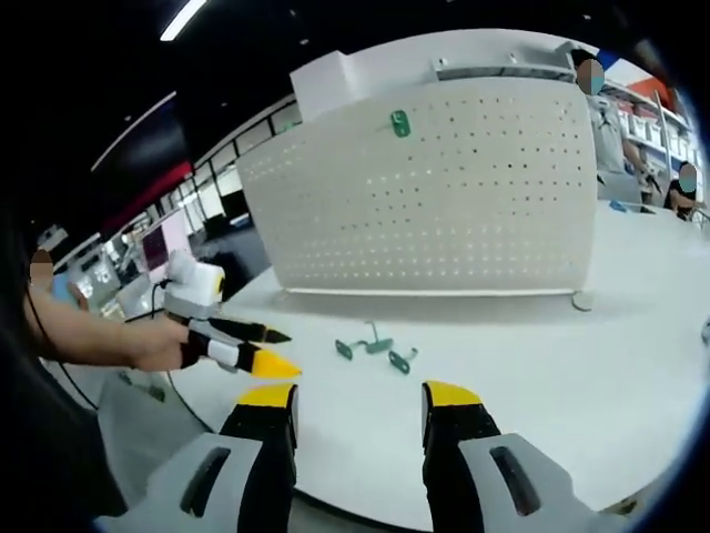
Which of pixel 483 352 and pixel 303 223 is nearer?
pixel 483 352

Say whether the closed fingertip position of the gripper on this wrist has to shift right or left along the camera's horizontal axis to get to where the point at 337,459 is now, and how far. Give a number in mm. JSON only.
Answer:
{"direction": "left", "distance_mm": 35}

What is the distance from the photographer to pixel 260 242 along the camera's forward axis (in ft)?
7.704

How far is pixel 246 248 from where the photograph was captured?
7.950 feet

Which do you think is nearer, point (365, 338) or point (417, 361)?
point (417, 361)

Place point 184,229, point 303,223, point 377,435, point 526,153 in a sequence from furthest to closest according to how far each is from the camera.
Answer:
point 184,229
point 303,223
point 526,153
point 377,435

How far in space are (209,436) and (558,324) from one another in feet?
1.392

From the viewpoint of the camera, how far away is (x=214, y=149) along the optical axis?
3825 mm

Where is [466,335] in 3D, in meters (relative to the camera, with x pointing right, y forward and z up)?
(0.163, 0.324, -0.092)

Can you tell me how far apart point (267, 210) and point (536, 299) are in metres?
0.585

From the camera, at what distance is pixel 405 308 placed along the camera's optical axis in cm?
42.9

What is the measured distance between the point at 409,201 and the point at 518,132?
0.711 ft

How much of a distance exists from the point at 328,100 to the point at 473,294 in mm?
2849

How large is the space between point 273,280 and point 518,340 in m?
0.674

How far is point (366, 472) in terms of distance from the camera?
0.184 meters

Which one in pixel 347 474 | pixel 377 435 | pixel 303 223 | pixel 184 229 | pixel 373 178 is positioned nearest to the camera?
pixel 347 474

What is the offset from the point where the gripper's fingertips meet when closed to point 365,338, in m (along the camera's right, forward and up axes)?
(-0.001, 0.257, -0.050)

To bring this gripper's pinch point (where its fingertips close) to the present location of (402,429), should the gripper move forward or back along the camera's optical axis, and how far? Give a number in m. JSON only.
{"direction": "forward", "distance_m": 0.097}

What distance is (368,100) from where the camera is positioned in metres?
0.299

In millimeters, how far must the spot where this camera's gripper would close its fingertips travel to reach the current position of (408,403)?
170

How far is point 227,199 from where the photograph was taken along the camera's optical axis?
8.639 feet

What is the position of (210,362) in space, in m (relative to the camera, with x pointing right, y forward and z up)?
(-0.321, 0.408, -0.188)

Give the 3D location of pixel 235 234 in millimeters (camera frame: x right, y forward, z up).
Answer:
(-1395, 2378, 456)

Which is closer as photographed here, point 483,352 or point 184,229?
point 483,352

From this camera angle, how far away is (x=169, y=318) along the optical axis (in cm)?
20.8

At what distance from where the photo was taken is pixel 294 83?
218.0 cm

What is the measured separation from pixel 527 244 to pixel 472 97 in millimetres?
250
